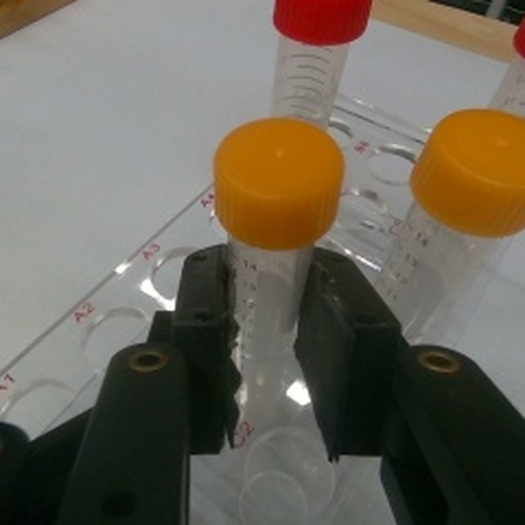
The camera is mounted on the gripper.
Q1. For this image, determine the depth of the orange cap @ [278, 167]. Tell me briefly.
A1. Measured from the camera, the orange cap @ [278, 167] is 59 millimeters away.

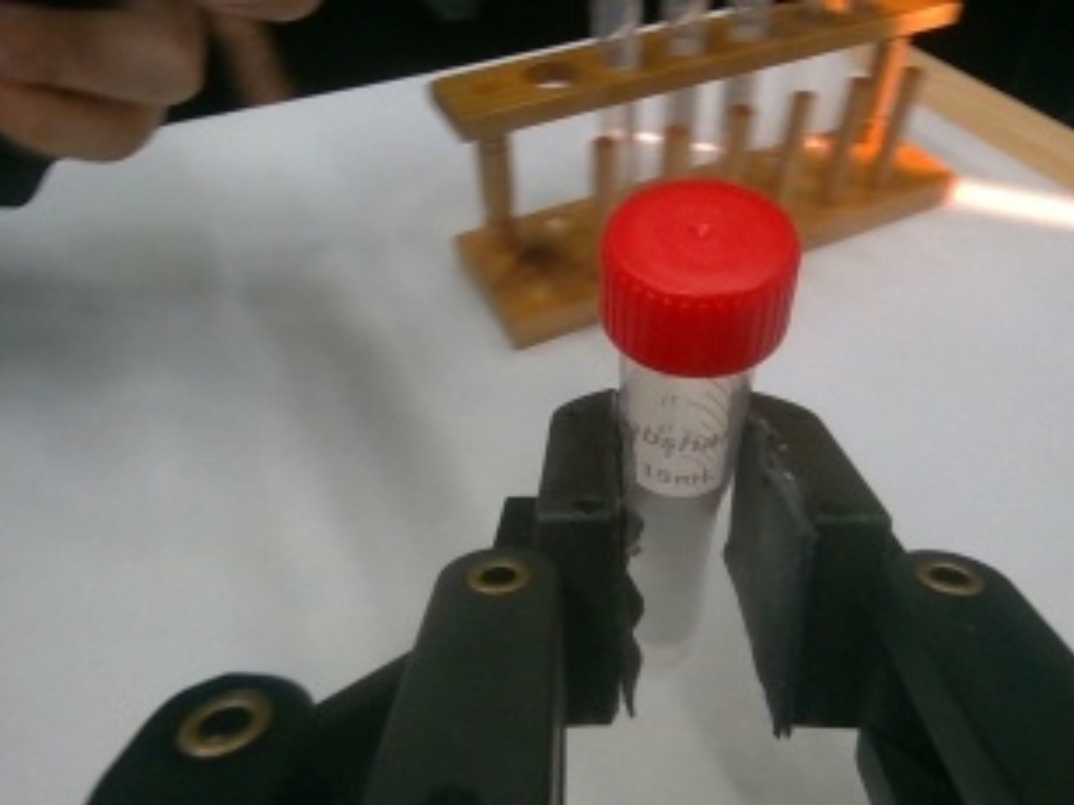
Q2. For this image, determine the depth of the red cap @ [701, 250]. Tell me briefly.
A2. Measured from the camera, the red cap @ [701, 250] is 62 millimeters away.

